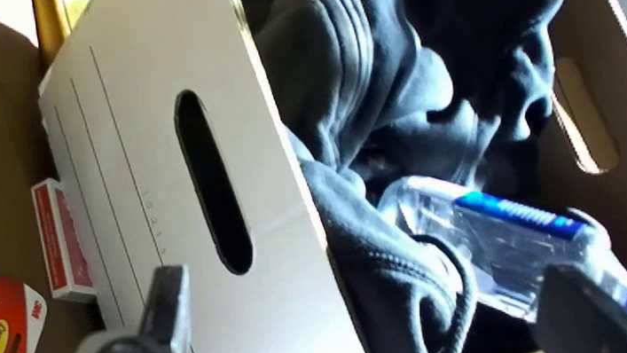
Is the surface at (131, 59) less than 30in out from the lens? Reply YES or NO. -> YES
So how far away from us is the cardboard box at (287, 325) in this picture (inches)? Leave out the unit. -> 12
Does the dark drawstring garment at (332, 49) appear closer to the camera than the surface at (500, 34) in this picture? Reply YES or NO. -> YES
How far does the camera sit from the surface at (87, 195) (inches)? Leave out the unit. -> 18
